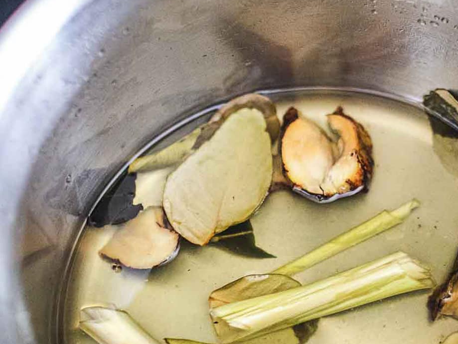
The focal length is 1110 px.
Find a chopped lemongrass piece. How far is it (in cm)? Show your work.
Location: (321, 298)
Edge pixels: (215, 327), (427, 269)
Apparent span = √((427 - 215)² + (327 - 269)²) = 220 px
True span ≈ 8.1 cm
Distance = focal length · true span / apparent span = 1110 · 8.1 / 220 = 40.9 cm
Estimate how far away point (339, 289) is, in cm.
41.2
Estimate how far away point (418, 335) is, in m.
0.41
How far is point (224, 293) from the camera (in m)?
0.41
